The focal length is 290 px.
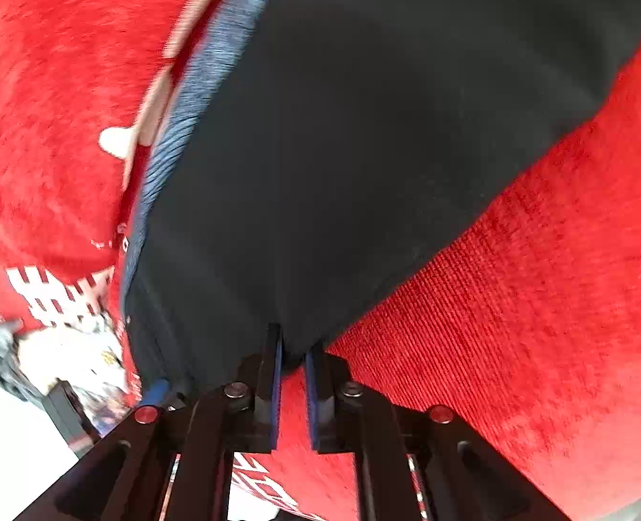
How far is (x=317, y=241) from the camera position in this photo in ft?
0.41

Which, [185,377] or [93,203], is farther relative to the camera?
[93,203]

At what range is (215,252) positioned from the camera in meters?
0.18

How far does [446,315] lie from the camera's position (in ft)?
0.34

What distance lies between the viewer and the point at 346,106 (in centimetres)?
9.7

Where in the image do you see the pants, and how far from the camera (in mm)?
(393, 149), 92 mm

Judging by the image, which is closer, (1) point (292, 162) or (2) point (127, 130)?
(1) point (292, 162)

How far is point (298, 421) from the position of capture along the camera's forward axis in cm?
16.4

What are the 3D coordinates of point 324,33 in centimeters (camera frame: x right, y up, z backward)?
(0.4, 9.1, -9.3)

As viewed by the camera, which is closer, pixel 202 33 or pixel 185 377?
pixel 202 33

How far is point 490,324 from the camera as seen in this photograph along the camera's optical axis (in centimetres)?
9.2

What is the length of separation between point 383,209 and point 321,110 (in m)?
0.04

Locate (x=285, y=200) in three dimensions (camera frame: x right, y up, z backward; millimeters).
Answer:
(-16, 27, -129)

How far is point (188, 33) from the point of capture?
0.17 metres

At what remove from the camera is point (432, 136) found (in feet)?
0.27

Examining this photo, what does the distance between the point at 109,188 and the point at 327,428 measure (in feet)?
1.23

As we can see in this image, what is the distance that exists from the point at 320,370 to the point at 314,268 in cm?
4.8

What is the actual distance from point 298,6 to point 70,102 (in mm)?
245

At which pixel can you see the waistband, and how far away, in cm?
[199,96], 15.7 cm
